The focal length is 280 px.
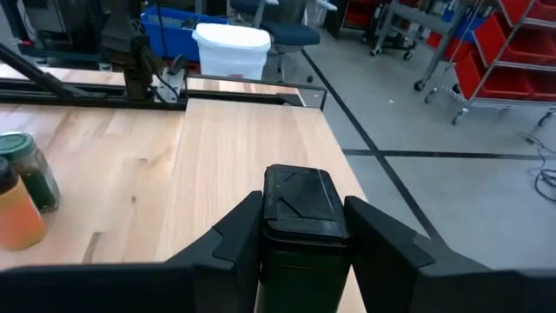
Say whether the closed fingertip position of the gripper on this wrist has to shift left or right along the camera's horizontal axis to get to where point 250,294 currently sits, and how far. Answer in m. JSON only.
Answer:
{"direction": "left", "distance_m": 0.018}

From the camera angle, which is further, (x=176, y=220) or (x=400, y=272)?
(x=176, y=220)

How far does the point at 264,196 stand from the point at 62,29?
2.887m

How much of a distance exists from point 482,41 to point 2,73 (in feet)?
10.621

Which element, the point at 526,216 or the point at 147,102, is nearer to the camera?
the point at 147,102

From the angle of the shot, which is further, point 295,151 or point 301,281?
point 295,151

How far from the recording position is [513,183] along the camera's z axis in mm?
2060

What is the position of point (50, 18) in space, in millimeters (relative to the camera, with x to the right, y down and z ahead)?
(-1742, -1068, 2126)

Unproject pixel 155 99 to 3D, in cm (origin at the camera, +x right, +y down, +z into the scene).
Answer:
(-27.7, -13.3, 63.0)

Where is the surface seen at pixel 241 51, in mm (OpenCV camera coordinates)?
(-216, -620, 1627)

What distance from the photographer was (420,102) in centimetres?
296.4

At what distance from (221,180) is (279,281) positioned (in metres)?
0.202

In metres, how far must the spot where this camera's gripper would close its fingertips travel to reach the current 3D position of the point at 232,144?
0.234

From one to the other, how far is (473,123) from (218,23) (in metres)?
2.564

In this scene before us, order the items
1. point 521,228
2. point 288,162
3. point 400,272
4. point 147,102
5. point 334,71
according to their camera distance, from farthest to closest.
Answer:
1. point 334,71
2. point 521,228
3. point 147,102
4. point 288,162
5. point 400,272

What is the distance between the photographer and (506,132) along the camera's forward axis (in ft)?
8.984

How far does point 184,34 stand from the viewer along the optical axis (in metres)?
1.816

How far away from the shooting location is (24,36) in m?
2.143

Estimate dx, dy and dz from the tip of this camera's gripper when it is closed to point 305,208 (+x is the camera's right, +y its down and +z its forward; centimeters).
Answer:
(-0.1, -0.1, -1.2)

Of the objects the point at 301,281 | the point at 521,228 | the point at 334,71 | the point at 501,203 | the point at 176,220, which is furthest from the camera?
the point at 334,71

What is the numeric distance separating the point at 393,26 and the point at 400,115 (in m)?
2.033

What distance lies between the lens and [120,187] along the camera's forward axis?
44.4cm

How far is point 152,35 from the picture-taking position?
182.2cm

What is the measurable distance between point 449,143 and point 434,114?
0.524m

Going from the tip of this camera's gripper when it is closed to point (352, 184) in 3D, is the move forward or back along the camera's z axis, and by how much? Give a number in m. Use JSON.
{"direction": "forward", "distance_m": 0.200}

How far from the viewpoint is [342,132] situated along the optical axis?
7.347 ft

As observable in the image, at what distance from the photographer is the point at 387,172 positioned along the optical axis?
1920 millimetres
